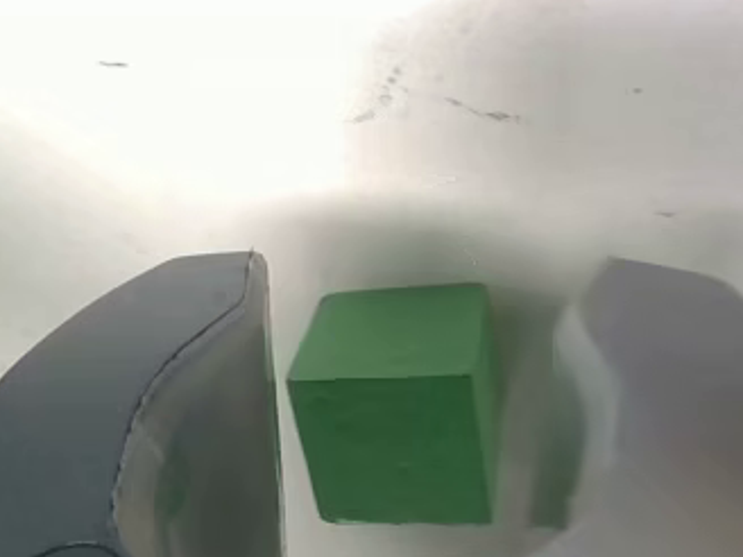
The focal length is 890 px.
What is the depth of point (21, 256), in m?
0.239
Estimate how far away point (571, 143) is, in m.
0.184
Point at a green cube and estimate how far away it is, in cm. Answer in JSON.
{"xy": [395, 365], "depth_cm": 18.1}
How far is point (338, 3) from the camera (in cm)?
18.2
